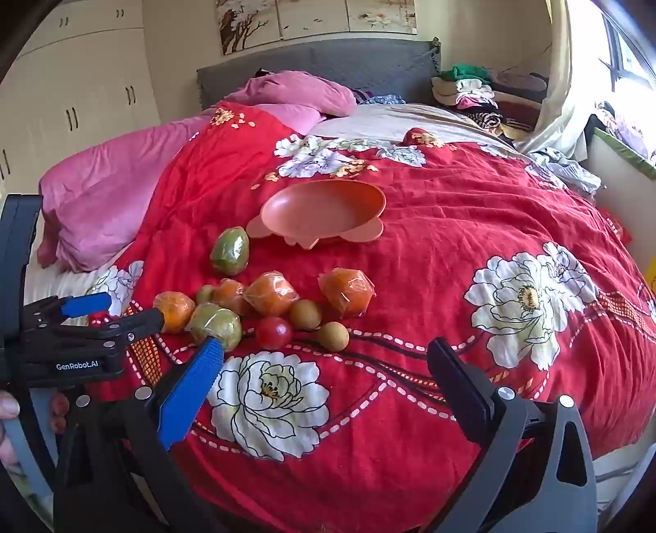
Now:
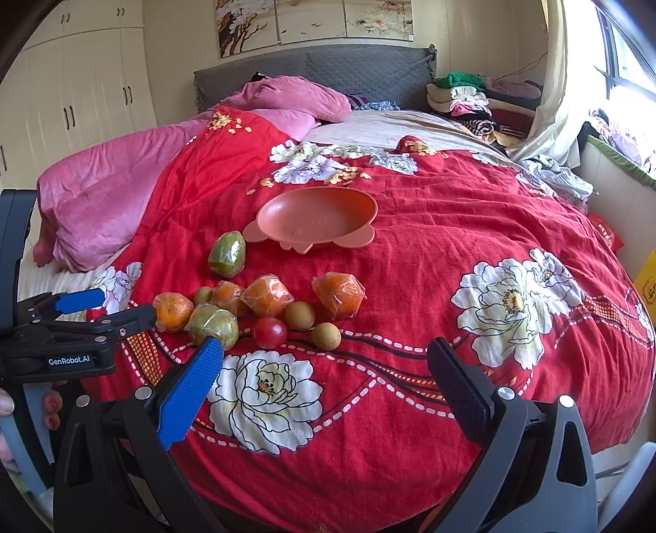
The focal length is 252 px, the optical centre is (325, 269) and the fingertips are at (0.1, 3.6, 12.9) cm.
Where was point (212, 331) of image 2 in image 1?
[213, 332]
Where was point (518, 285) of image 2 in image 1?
[533, 280]
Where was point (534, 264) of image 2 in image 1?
[548, 259]
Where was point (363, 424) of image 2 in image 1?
[372, 429]
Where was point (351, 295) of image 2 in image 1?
[359, 293]
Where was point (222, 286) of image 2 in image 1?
[223, 285]
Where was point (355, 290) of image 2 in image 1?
[363, 286]
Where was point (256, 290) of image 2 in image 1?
[259, 288]
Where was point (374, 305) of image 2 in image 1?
[384, 303]
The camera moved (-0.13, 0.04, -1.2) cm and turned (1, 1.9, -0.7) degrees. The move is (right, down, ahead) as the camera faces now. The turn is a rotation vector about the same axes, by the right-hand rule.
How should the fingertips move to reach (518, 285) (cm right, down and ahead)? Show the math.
Match in image 1: (533, 280)
Lens distortion: too large to triangulate
Depth ≈ 19.1 cm
Right of the camera ≈ 18.7 cm
Down from the camera ≈ 1.5 cm
Offset = (right, down, depth) - fingertips = (18.7, 1.5, 19.1) - (0.1, 3.6, 12.9) = (18.6, -2.1, 6.2) cm
Would the fingertips close on that exact spot? no
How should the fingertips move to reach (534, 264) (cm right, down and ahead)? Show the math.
Match in image 1: (548, 259)
Lens distortion: too large to triangulate
Depth ≈ 21.5 cm
Right of the camera ≈ 24.1 cm
Down from the camera ≈ -0.6 cm
Offset = (right, down, depth) - fingertips = (24.1, -0.6, 21.5) - (0.1, 3.6, 12.9) = (24.0, -4.2, 8.6) cm
Would the fingertips close on that exact spot? no
